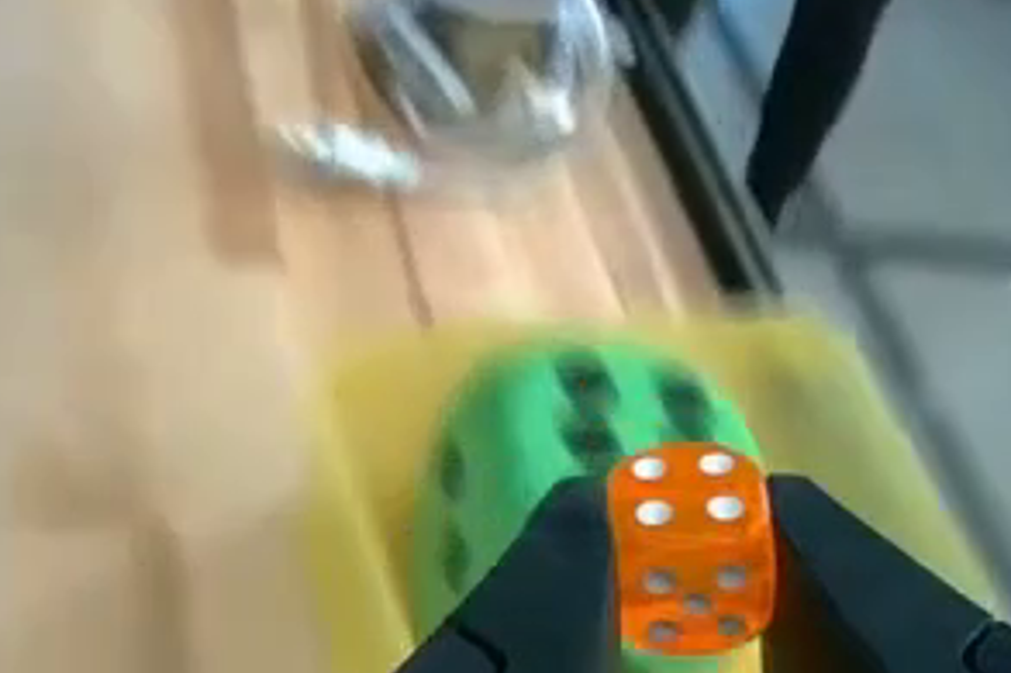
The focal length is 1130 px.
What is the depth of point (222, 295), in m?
0.37
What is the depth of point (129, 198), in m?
0.38
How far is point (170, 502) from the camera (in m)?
0.32
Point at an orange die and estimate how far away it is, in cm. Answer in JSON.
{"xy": [688, 491], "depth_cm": 9.8}
